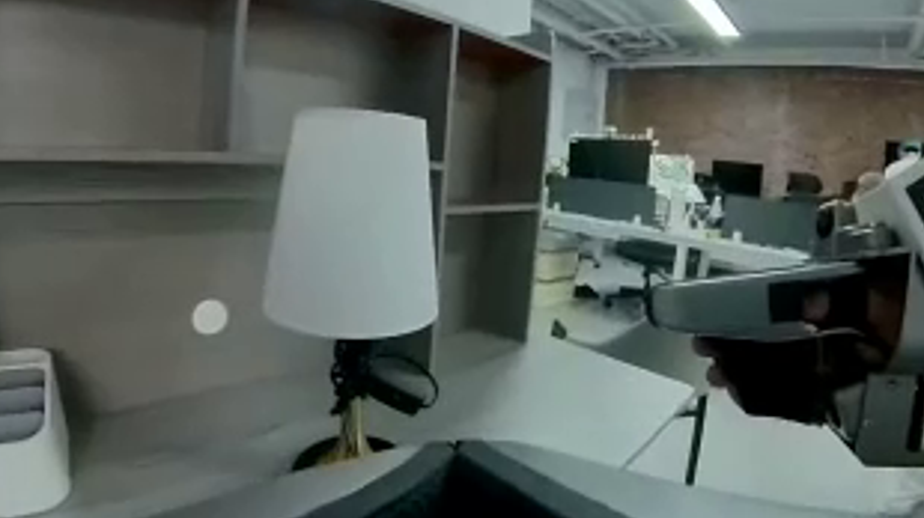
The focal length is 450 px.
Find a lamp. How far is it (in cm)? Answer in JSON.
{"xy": [353, 251], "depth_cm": 34.3}
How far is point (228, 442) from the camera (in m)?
0.493
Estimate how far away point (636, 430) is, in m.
0.581
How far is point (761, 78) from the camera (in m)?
4.479
